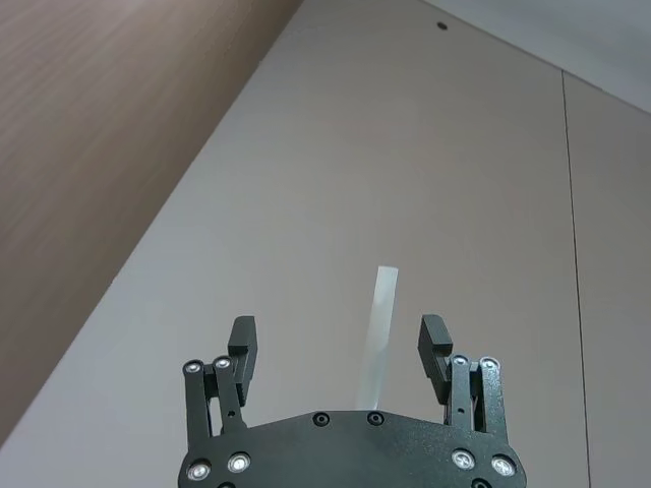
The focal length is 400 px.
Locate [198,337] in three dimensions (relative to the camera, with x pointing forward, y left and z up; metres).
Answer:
(0.668, 0.210, -0.152)

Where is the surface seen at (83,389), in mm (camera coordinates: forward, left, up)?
(617, 374, -224)

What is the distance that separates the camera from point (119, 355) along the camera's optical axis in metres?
0.65

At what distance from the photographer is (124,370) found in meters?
0.64

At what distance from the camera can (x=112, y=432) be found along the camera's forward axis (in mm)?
604

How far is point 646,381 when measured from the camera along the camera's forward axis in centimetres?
73.3

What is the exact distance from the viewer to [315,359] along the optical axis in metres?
0.68

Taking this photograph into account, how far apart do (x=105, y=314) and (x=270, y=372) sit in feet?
0.95

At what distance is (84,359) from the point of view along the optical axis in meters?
0.63

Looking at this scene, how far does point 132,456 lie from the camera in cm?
59.9

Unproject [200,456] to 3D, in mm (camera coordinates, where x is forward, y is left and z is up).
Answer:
(112, 35, -60)

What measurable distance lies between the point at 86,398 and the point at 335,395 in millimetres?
390

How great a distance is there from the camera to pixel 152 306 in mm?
673

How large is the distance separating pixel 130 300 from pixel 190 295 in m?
0.10

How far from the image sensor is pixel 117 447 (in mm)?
599

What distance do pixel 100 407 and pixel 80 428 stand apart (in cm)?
3.6
